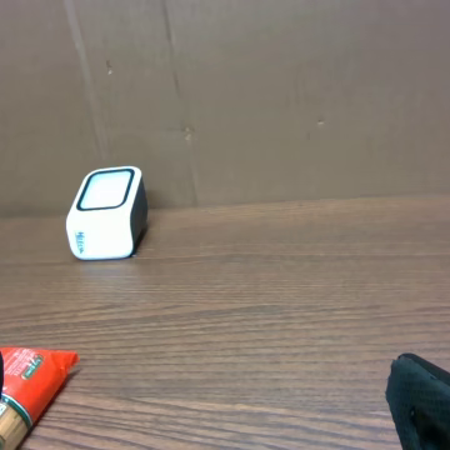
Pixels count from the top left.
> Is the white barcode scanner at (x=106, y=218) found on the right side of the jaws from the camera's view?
no
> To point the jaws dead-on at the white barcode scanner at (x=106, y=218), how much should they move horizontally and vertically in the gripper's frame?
11.7 centimetres left and 13.7 centimetres down
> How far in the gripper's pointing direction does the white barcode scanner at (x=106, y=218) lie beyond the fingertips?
40.0 centimetres
